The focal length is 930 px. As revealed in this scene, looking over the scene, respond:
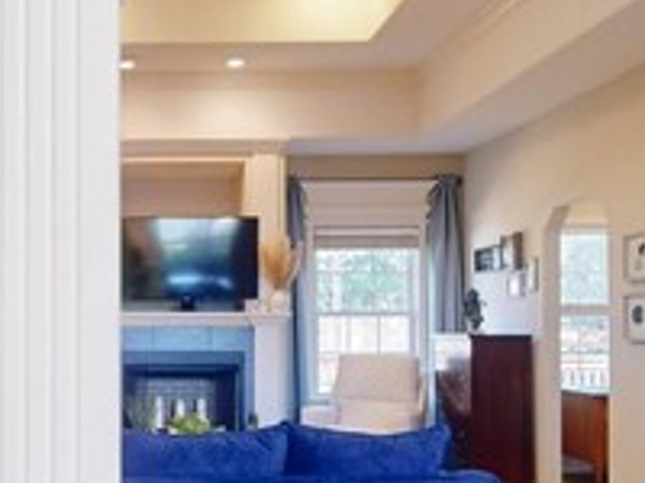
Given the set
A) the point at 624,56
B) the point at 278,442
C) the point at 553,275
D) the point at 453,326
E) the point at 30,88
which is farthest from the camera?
the point at 453,326

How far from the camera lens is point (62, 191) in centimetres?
147

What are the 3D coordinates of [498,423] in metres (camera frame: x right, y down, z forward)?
(1.18, 1.30, 6.92)

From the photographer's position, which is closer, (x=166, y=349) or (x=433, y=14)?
(x=433, y=14)

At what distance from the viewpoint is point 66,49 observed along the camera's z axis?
149cm

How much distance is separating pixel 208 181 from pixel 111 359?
6612 millimetres

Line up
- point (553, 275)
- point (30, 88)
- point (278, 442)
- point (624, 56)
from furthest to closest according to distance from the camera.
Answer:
1. point (553, 275)
2. point (624, 56)
3. point (278, 442)
4. point (30, 88)

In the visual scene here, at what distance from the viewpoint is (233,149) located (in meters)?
7.04

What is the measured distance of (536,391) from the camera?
6903 mm

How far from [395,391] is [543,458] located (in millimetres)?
1193

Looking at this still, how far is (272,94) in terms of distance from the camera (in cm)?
694

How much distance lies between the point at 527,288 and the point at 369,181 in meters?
1.82

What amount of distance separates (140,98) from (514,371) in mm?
3295

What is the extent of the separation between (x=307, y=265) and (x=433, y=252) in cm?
107

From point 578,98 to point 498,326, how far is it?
6.74ft

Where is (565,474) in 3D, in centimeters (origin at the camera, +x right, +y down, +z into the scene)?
(187, 189, 796)

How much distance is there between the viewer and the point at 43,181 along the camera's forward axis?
1467mm

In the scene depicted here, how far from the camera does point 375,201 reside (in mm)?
8423

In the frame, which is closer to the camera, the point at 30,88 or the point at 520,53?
the point at 30,88

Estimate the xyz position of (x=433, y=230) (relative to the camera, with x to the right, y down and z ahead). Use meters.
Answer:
(0.88, -0.08, 8.39)

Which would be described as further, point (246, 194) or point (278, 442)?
point (246, 194)

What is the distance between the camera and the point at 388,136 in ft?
23.5

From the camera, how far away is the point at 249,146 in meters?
7.01
